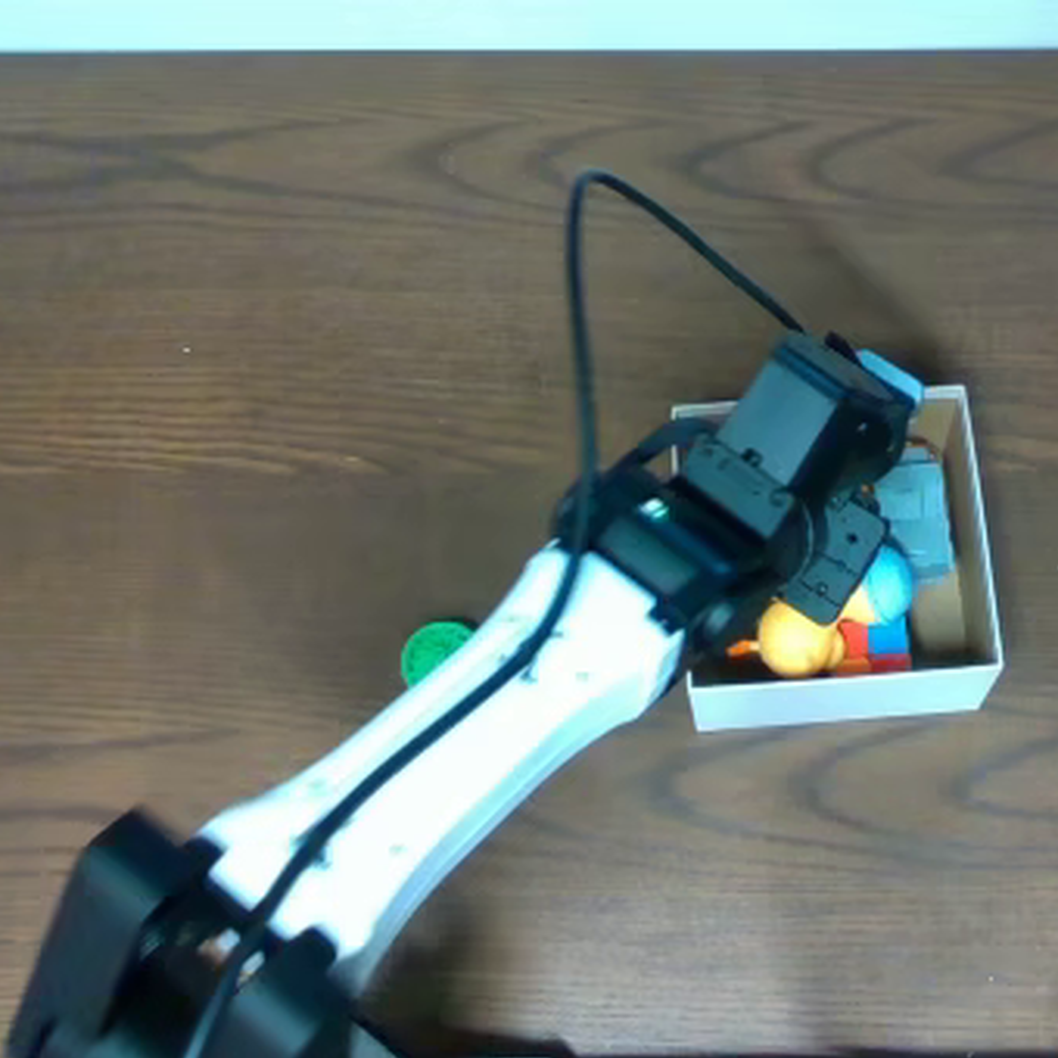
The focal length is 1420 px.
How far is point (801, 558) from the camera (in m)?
0.659
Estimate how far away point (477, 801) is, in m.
0.464
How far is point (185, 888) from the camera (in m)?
0.444
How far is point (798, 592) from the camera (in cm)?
71.7
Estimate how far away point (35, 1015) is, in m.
0.433
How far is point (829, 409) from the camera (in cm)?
57.0
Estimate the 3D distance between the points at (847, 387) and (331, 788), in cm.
25.6
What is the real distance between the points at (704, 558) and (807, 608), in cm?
18.3
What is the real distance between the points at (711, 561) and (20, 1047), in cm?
27.9
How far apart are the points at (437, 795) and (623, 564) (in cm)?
11.8
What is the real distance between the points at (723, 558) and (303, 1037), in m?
0.231
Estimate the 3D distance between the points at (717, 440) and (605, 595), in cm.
10.2
